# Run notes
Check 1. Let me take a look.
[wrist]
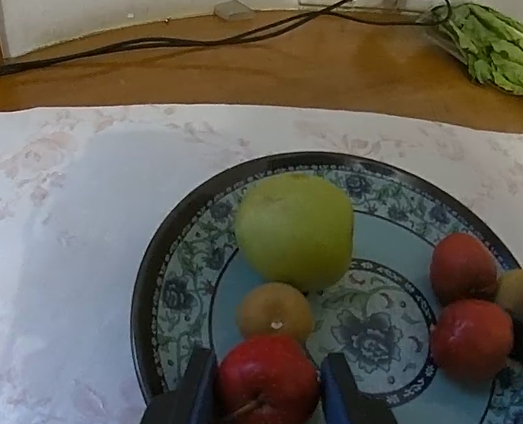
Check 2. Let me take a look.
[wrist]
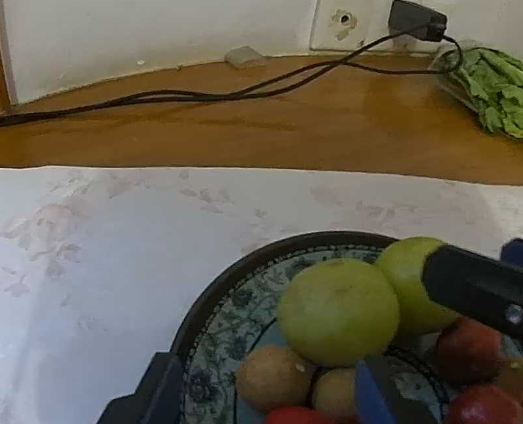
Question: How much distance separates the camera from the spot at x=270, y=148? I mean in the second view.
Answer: 11.5 inches

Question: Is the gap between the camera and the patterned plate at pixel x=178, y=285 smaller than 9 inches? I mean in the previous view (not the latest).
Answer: yes

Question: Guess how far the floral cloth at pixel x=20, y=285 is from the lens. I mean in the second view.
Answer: 6.5 inches

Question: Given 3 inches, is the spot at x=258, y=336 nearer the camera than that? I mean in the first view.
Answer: no

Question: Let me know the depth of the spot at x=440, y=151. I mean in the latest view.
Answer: 13.2 inches

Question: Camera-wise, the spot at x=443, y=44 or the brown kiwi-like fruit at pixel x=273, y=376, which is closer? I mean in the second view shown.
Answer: the brown kiwi-like fruit at pixel x=273, y=376

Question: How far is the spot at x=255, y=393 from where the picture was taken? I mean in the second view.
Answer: 4.9 inches

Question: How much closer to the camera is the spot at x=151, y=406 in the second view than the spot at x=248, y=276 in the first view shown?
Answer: 2.8 inches

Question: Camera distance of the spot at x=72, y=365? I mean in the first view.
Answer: 4.9 inches

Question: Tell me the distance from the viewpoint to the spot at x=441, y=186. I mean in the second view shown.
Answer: 11.0 inches

